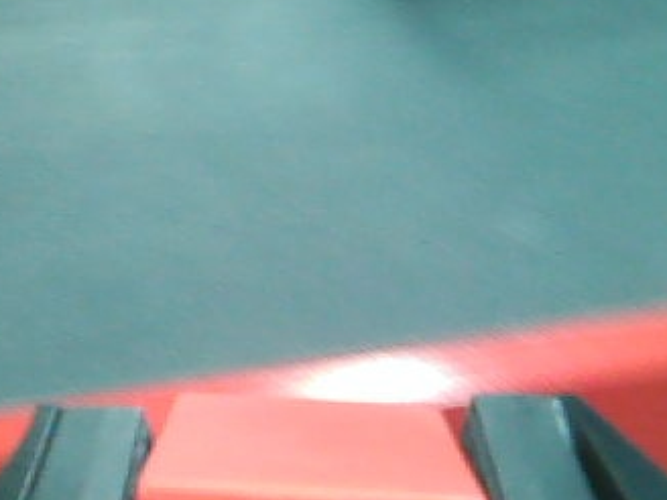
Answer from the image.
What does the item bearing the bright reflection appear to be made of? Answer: Smooth material, possibly plastic
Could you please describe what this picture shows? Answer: The picture is a blurry close view of a plain grey-green surface bordered by a shiny red strip, with a reddish block between two dark gripper fingers at the bottom.
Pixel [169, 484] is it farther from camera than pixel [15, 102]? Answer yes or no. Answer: no
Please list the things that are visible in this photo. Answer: Grey-green surface, glossy red strip, reddish block, dark gripper fingers
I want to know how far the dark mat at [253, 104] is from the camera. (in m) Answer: 0.812 m
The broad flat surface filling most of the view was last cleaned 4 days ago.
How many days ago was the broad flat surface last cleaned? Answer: The broad flat surface was last cleaned 4 days ago.
